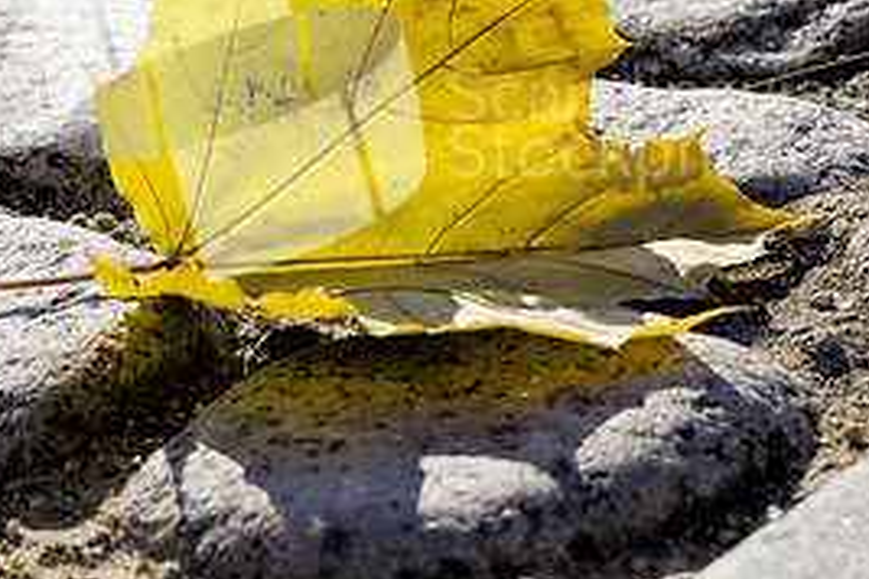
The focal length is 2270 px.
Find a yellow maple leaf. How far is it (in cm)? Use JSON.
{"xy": [408, 138], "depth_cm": 38.4}
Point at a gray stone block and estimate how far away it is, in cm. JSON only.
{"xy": [460, 463], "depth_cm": 35.4}
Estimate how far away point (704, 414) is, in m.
0.361
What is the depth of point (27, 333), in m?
0.387
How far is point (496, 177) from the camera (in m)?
0.381
